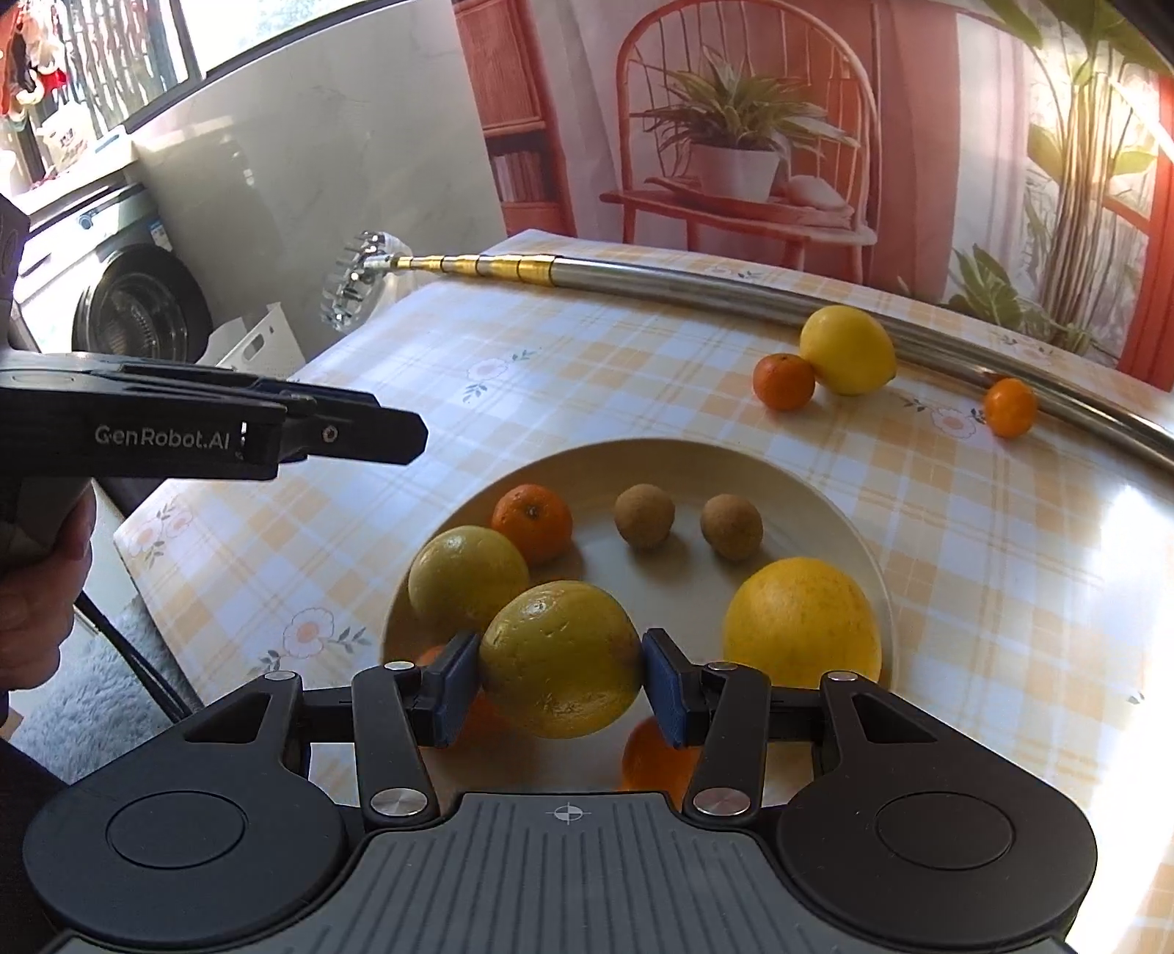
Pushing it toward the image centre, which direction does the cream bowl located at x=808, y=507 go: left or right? Left.
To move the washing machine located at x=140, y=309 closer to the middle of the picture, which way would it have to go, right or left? Right.
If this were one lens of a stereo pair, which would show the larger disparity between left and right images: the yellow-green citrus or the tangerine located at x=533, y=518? The yellow-green citrus.
